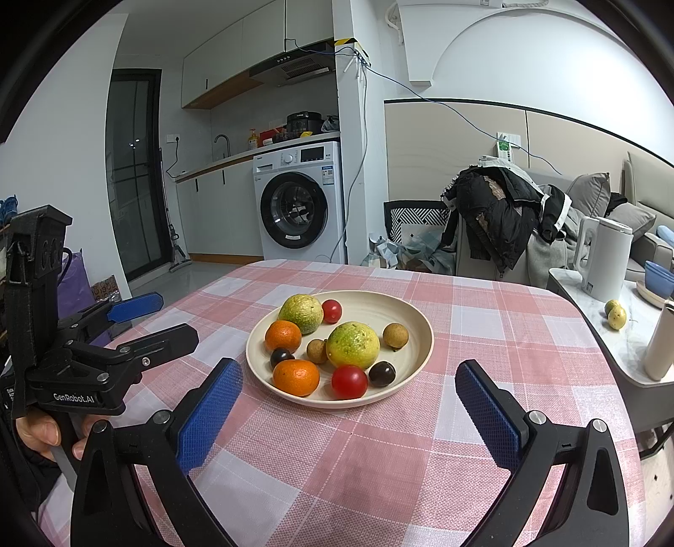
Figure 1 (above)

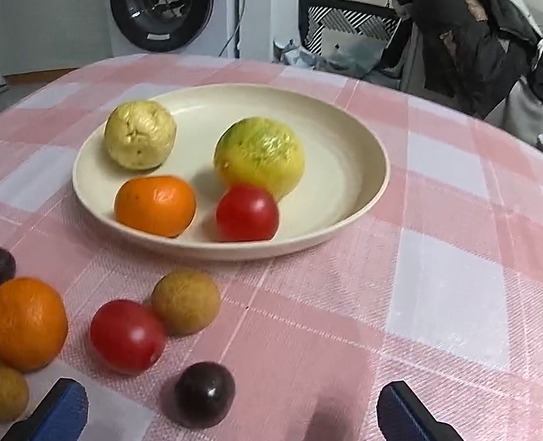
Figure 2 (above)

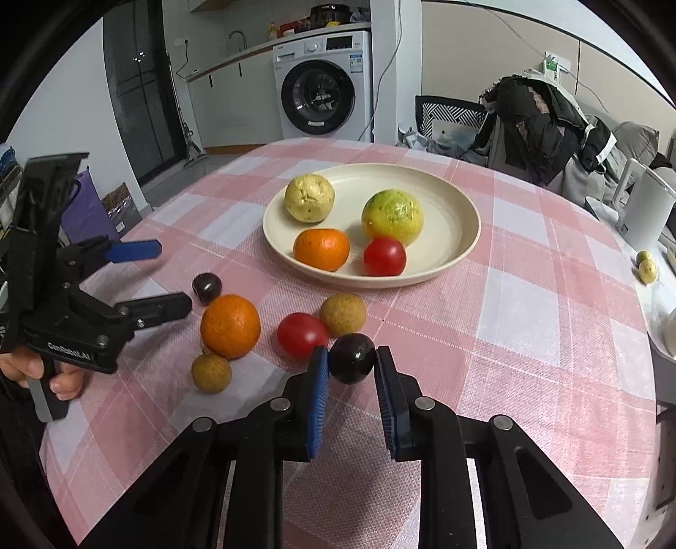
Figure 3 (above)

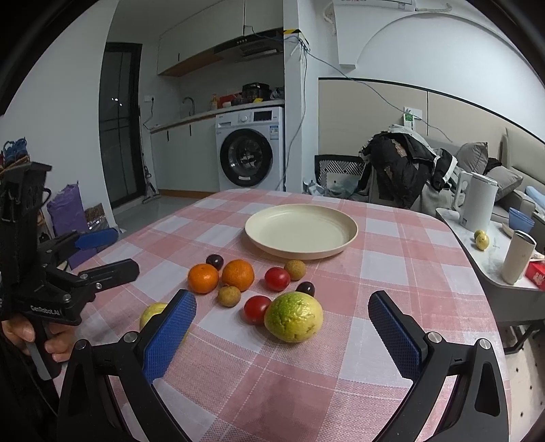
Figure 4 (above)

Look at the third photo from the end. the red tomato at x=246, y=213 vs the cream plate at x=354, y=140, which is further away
The cream plate lies farther out.
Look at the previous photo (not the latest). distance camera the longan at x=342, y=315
Estimated at 0.5 feet.
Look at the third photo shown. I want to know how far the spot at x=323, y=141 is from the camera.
Roughly 1.5 feet from the viewpoint.
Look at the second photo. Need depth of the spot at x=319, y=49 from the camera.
About 5.7 feet.
